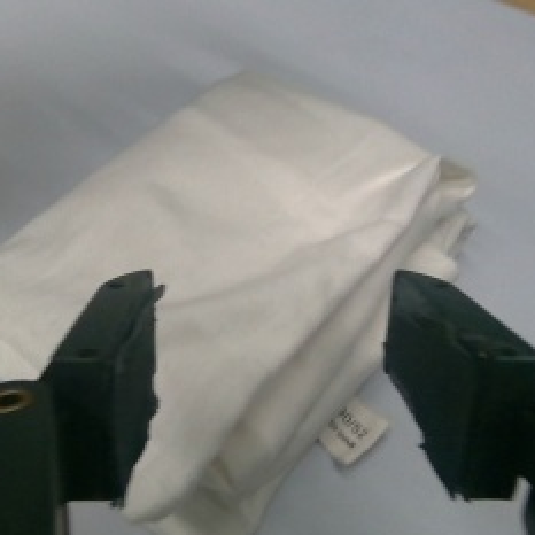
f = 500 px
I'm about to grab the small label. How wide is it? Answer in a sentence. The small label has a width of 14 millimeters.
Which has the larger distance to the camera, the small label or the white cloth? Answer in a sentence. Comparing the small label with the white cloth, the object at greater depth is the white cloth.
